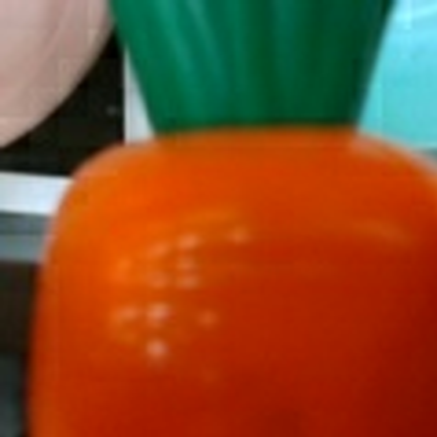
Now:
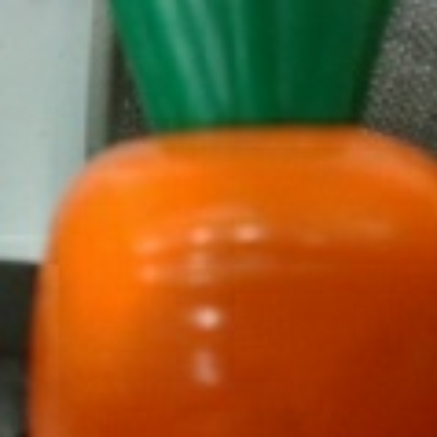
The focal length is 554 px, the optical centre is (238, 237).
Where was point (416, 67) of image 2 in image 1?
out of view
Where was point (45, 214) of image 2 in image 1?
out of view
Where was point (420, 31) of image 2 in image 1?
out of view
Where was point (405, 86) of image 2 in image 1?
out of view
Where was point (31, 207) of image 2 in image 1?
out of view
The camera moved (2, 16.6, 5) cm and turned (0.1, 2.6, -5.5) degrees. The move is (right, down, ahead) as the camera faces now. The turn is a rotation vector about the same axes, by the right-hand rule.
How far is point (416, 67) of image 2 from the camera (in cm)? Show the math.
In image 1: out of view, so can't triangulate
Estimated depth ≈ 12.8 cm
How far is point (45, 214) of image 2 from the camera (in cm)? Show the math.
In image 1: out of view, so can't triangulate
Estimated depth ≈ 26.6 cm
